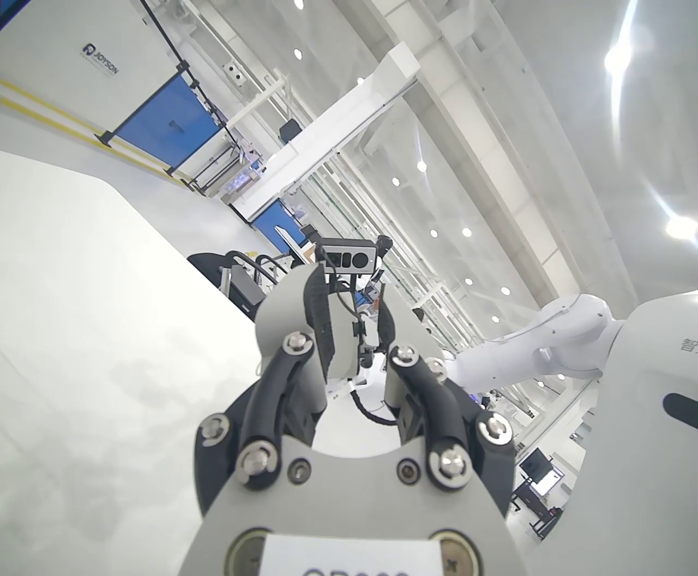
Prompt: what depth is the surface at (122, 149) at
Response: 2661 mm

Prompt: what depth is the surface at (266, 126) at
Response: 5574 mm

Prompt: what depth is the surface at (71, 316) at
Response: 257 mm

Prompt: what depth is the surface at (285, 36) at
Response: 4716 mm

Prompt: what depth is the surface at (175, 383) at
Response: 312 mm

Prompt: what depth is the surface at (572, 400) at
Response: 4875 mm

